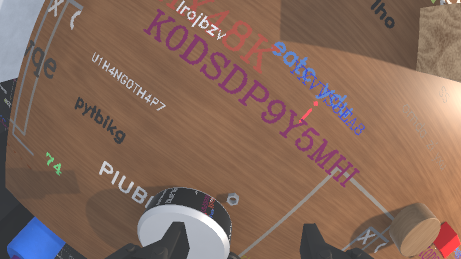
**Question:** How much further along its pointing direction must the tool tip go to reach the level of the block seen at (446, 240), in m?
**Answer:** 0.063m from the fingertips.

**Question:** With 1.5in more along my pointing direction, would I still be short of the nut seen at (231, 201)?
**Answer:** Yes

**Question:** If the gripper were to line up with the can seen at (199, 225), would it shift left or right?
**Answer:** Looks like left.

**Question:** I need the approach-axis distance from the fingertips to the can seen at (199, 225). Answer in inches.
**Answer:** Something like 1.9in.

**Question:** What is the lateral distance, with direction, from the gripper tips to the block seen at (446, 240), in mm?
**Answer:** 242mm right to line up with the block seen at (446, 240).

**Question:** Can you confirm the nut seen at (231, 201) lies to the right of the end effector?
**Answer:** No

